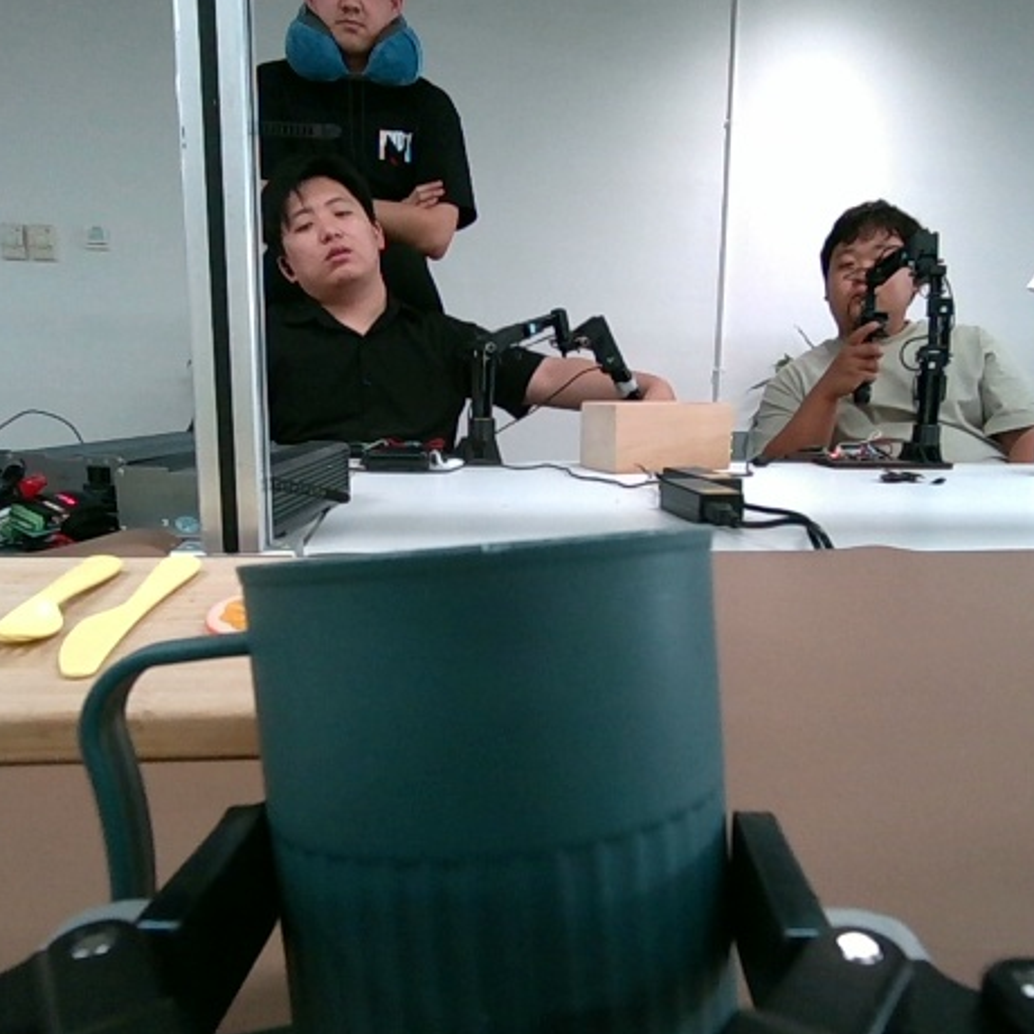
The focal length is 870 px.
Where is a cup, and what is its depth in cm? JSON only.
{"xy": [488, 720], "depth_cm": 11.0}
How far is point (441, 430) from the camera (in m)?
1.547
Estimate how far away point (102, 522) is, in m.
0.691
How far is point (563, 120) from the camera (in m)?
2.639
